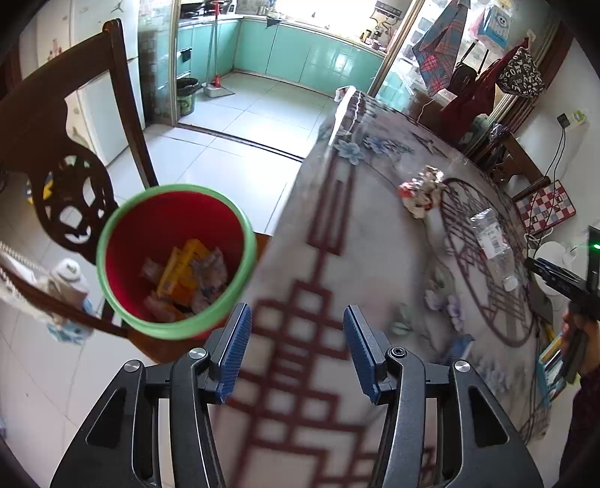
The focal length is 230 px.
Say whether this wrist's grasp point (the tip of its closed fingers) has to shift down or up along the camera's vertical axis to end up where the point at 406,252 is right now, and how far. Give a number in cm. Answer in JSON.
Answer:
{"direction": "up", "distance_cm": 2.7}

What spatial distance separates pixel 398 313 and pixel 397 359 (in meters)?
0.182

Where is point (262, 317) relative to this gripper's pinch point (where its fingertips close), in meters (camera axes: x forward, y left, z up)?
(0.069, 0.030, -0.028)

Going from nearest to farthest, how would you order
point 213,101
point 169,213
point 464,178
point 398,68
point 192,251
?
1. point 169,213
2. point 192,251
3. point 464,178
4. point 398,68
5. point 213,101

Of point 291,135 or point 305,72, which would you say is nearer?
point 291,135

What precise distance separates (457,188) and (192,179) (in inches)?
48.50

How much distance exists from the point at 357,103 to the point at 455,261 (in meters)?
0.453

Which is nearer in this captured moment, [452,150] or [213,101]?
[452,150]

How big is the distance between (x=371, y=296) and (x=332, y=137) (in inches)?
11.09

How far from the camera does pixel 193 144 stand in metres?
1.302

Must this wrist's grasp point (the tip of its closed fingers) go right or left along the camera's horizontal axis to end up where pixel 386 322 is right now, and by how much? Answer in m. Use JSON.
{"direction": "right", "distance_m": 0.097}

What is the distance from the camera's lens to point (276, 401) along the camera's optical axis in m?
0.162

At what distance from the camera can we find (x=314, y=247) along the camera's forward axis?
248 millimetres

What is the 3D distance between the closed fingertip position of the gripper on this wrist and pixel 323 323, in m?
0.091

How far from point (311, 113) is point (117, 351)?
2201mm

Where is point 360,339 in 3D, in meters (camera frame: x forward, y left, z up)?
(0.088, -0.027, -0.038)

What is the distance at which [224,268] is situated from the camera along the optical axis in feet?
1.540

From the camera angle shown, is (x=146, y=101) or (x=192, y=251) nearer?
(x=192, y=251)

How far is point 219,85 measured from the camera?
1.683 m

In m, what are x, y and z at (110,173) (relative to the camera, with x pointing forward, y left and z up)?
(1.041, 1.159, 0.458)

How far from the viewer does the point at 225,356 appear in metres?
0.077

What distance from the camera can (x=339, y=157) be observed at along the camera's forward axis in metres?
0.344

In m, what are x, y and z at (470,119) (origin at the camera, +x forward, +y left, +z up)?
(0.772, -0.875, 0.636)

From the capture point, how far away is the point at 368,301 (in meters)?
0.232

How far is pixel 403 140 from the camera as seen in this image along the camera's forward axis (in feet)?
1.506

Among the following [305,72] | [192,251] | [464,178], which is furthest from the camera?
[305,72]

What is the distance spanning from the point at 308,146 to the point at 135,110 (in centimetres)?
138.8
